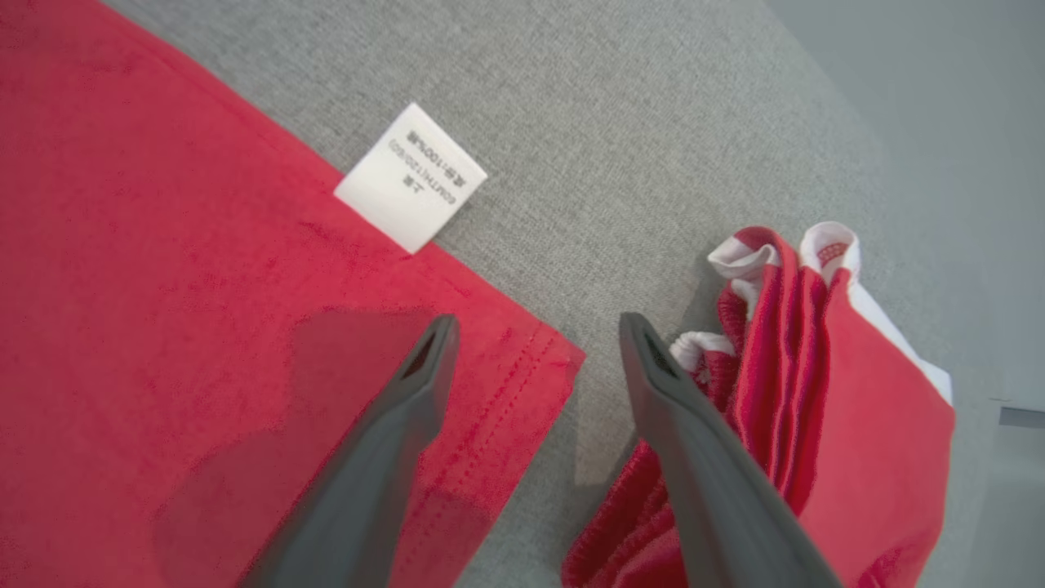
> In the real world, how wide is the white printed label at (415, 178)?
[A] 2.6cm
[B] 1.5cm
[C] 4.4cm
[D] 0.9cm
[A]
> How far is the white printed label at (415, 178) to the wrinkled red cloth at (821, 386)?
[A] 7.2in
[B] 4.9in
[B]
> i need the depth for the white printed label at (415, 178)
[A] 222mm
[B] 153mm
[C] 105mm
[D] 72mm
[C]
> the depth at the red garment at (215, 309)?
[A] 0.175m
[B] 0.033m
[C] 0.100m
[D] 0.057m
[C]
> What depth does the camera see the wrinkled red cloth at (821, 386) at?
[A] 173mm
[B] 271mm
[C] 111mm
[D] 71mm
[C]
